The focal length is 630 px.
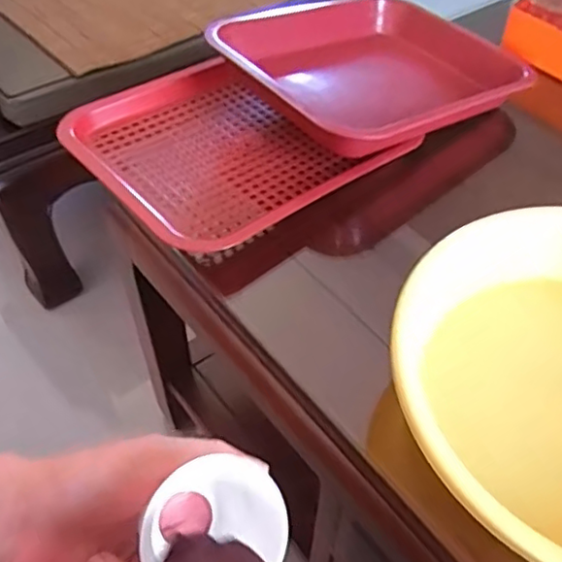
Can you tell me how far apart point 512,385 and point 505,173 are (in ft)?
1.397

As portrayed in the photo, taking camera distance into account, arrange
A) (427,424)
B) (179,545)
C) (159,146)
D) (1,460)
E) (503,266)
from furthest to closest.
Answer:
(159,146), (503,266), (427,424), (1,460), (179,545)

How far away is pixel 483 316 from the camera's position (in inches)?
20.35

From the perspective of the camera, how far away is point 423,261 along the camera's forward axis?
46.2 centimetres

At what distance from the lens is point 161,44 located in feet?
3.327

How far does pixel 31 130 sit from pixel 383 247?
22.97 inches

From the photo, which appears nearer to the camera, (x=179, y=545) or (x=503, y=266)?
(x=179, y=545)

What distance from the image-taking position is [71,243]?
44.77 inches

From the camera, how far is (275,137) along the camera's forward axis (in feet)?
2.256

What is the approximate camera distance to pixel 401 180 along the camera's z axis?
690 millimetres

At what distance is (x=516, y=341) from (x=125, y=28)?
0.808 meters

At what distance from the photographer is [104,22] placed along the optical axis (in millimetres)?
1001

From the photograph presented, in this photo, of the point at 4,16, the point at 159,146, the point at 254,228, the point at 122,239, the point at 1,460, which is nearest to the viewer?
the point at 1,460

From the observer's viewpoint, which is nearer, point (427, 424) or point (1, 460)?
point (1, 460)

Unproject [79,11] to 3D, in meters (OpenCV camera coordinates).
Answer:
(-0.325, -0.435, 1.019)

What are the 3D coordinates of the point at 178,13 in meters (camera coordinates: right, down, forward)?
(-0.175, -0.458, 1.075)

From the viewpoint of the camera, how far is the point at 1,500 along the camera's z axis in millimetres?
315

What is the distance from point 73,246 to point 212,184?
1.959 feet

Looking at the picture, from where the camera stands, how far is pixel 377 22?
31.95 inches

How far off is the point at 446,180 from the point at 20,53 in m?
0.663

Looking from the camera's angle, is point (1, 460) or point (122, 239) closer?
point (1, 460)

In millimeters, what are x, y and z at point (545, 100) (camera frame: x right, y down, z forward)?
(333, -227, 772)

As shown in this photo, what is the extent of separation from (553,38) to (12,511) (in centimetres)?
74.2
